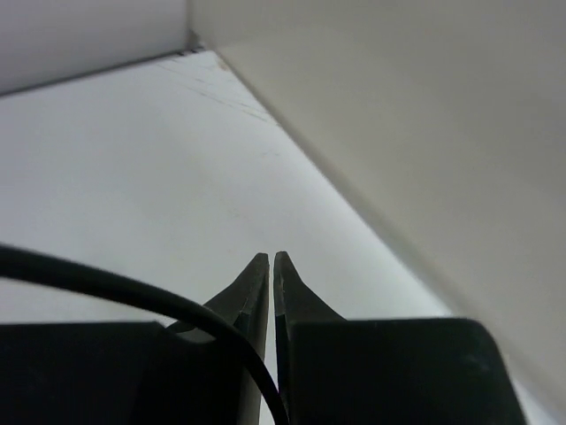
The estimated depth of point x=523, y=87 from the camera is 327 millimetres.
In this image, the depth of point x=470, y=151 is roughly 394 millimetres.
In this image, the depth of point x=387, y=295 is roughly 498 millimetres.
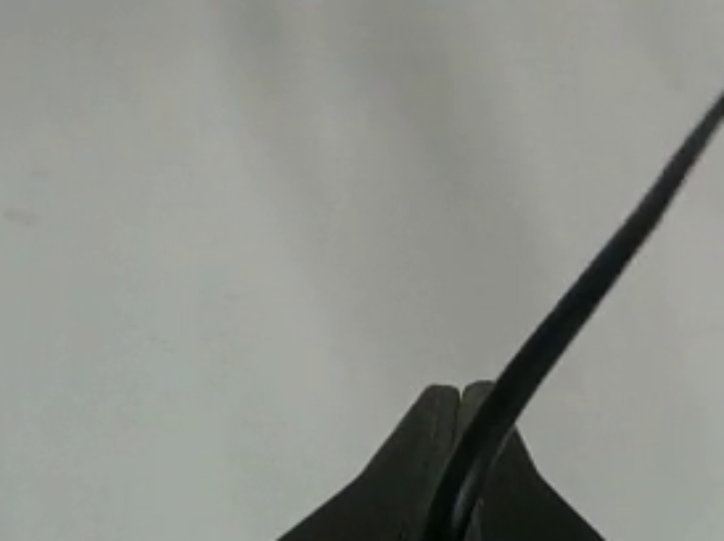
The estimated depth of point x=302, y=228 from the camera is 545 millimetres.
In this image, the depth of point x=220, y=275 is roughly 526 millimetres.
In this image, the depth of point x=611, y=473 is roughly 531 millimetres.
